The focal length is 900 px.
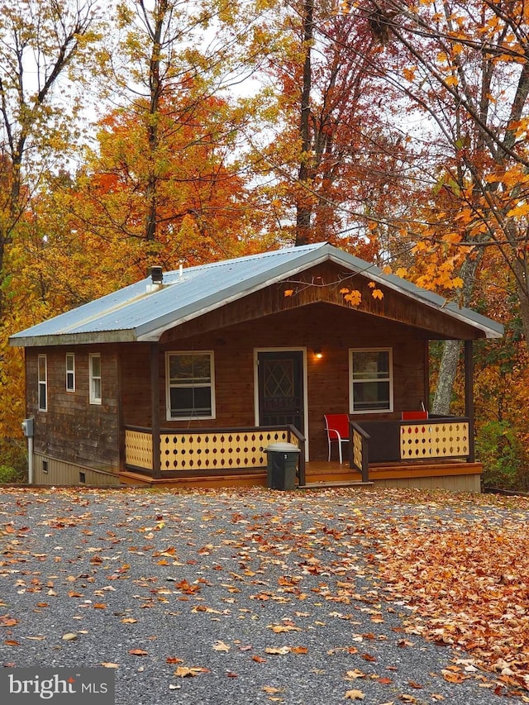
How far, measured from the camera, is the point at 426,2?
344 inches

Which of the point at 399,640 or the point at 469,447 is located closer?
the point at 399,640

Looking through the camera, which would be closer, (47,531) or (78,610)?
(78,610)

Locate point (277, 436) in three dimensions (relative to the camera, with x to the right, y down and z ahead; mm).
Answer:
(244, 1605, 17141)

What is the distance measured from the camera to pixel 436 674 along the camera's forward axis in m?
6.79

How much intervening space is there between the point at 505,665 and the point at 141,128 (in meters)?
21.9

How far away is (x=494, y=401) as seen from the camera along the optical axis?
27.9 meters

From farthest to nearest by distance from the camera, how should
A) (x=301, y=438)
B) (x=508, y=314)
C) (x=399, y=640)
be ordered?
1. (x=508, y=314)
2. (x=301, y=438)
3. (x=399, y=640)

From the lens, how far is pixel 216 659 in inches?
266

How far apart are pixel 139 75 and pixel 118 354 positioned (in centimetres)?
1200

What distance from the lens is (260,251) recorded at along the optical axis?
30.7 m

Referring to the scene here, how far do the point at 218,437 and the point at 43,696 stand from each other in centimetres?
1094

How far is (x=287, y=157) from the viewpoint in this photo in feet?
90.0

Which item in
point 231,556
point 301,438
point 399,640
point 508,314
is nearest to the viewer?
point 399,640

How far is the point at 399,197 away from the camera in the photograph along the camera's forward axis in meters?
27.0

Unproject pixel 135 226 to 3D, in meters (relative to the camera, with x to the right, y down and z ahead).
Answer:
(-4.06, -3.99, 28.44)

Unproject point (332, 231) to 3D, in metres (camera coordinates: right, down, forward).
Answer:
(2.31, -4.11, 30.48)

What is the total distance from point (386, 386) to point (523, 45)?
1243 centimetres

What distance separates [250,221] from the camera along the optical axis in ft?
100

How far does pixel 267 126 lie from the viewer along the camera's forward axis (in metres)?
27.9

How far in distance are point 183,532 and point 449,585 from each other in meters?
3.40

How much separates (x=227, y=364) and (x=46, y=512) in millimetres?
7026

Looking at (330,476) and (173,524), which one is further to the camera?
(330,476)
